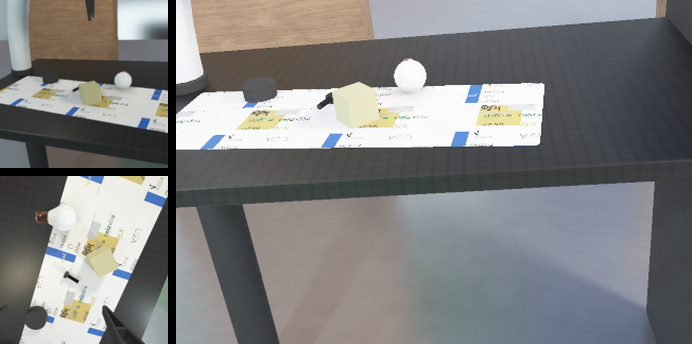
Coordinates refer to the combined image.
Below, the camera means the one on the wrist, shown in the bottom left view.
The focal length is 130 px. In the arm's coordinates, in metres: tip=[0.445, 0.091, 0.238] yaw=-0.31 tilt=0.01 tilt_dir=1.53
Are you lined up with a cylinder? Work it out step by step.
Cylinder: pixel (36, 318)
Spot straight below the gripper: (64, 255)
Offset right in the image ≈ -0.073 m
Offset up in the image ≈ -0.164 m
Image right, in the arm's axes = (cos(yaw), sin(yaw)) = (cos(-0.31), sin(-0.31)) = (0.952, -0.305)
Image up, in the arm's axes = (-sin(yaw), cos(yaw)) = (0.305, 0.952)
Move = offset right × image right + offset up × image up = -0.073 × (0.952, -0.305) + (-0.164) × (0.305, 0.952) = (-0.120, -0.134) m
Goal = tip + move = (0.445, 0.091) + (-0.120, -0.134) = (0.325, -0.043) m
Distance to move = √((-0.120)² + (-0.134)²) = 0.180 m
Lined up (within 0.02 m)? 0.180 ≥ 0.02, so no
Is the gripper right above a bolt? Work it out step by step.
Bolt: pixel (70, 277)
Spot straight below the gripper: (64, 255)
Offset right in the image ≈ 0.016 m
Offset up in the image ≈ -0.053 m
Image right, in the arm's axes = (cos(yaw), sin(yaw)) = (cos(-0.31), sin(-0.31)) = (0.952, -0.305)
Image up, in the arm's axes = (-sin(yaw), cos(yaw)) = (0.305, 0.952)
Move = offset right × image right + offset up × image up = 0.016 × (0.952, -0.305) + (-0.053) × (0.305, 0.952) = (-0.001, -0.055) m
Goal = tip + move = (0.445, 0.091) + (-0.001, -0.055) = (0.444, 0.036) m
Distance to move = √((-0.001)² + (-0.055)²) = 0.055 m
Lined up (within 0.02 m)? 0.055 ≥ 0.02, so no
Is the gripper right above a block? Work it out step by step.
Block: pixel (102, 261)
Spot straight below the gripper: (64, 255)
Offset right in the image ≈ 0.084 m
Offset up in the image ≈ -0.001 m
Image right, in the arm's axes = (cos(yaw), sin(yaw)) = (cos(-0.31), sin(-0.31)) = (0.952, -0.305)
Image up, in the arm's axes = (-sin(yaw), cos(yaw)) = (0.305, 0.952)
Move = offset right × image right + offset up × image up = 0.084 × (0.952, -0.305) + (-0.001) × (0.305, 0.952) = (0.080, -0.027) m
Goal = tip + move = (0.445, 0.091) + (0.080, -0.027) = (0.525, 0.064) m
Distance to move = √(0.080² + (-0.027)²) = 0.084 m
Lined up (within 0.02 m)? 0.084 ≥ 0.02, so no
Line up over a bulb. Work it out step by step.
Bulb: pixel (58, 217)
Spot straight below the gripper: (64, 255)
Offset right in the image ≈ -0.011 m
Offset up in the image ≈ 0.088 m
Image right, in the arm's axes = (cos(yaw), sin(yaw)) = (cos(-0.31), sin(-0.31)) = (0.952, -0.305)
Image up, in the arm's axes = (-sin(yaw), cos(yaw)) = (0.305, 0.952)
Move = offset right × image right + offset up × image up = -0.011 × (0.952, -0.305) + 0.088 × (0.305, 0.952) = (0.016, 0.087) m
Goal = tip + move = (0.445, 0.091) + (0.016, 0.087) = (0.461, 0.178) m
Distance to move = √(0.016² + 0.087²) = 0.088 m
Lined up before the move (within 0.02 m)? 0.088 ≥ 0.02, so no
